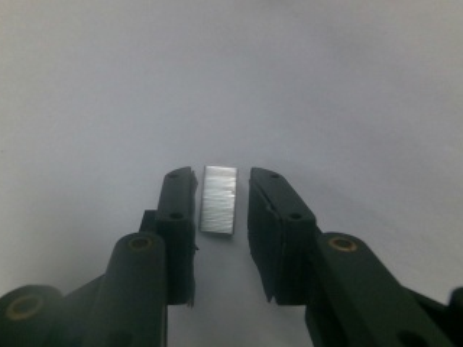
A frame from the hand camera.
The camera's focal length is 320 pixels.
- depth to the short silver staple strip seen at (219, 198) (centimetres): 12.2
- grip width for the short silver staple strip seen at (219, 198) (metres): 0.013
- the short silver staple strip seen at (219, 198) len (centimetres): 2.6
